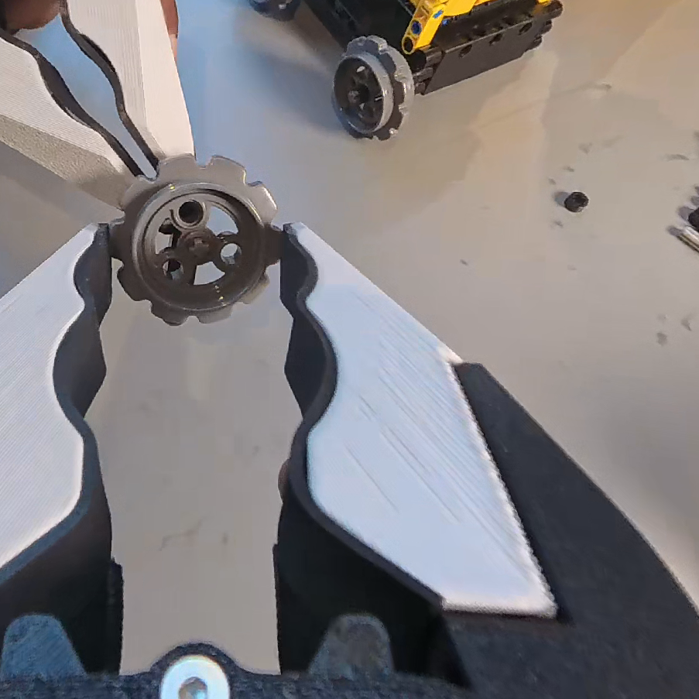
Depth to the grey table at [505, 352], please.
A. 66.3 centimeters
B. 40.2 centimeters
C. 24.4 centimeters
C
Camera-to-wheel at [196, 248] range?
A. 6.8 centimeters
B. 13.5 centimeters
B
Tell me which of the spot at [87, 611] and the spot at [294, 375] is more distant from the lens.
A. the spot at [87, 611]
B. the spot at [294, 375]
A
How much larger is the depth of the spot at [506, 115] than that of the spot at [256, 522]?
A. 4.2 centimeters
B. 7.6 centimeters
B
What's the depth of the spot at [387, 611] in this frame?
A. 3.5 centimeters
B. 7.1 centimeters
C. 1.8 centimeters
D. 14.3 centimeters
B
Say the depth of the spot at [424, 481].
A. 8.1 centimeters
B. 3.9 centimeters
A
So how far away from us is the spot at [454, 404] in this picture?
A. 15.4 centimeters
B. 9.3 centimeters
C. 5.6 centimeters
B
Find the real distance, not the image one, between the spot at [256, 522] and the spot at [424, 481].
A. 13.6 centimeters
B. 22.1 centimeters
A
